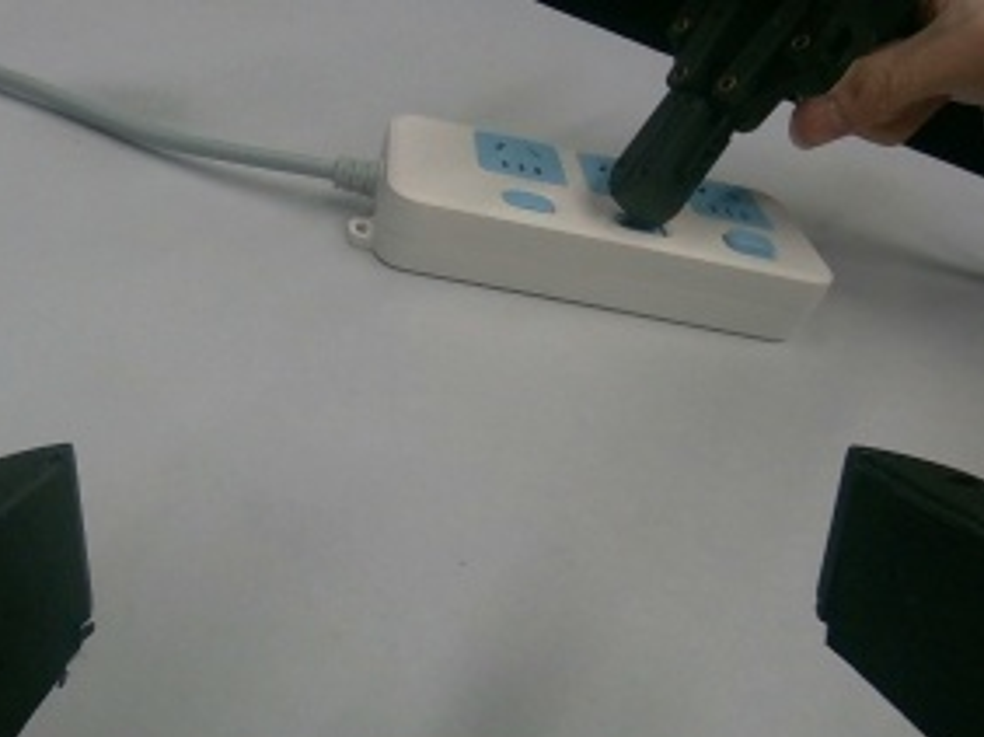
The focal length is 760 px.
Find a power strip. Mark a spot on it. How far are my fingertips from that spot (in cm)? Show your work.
Where the fingertips would meet: at (448, 470), depth ≈ 11.4 cm
Power strip: at (493, 204), depth ≈ 26.0 cm
Ahead = object depth − fingertip depth = 26.0 − 11.4 = 14.6 cm
Right of the fingertips ≈ 2.8 cm
Down from the fingertips ≈ -8.1 cm
Total distance = √(ahead² + right² + down²) = √(14.6² + 2.8² + (-8.1)²) = 16.9 cm
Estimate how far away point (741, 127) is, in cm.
25.5
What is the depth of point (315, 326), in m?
0.240
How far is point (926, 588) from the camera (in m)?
0.073
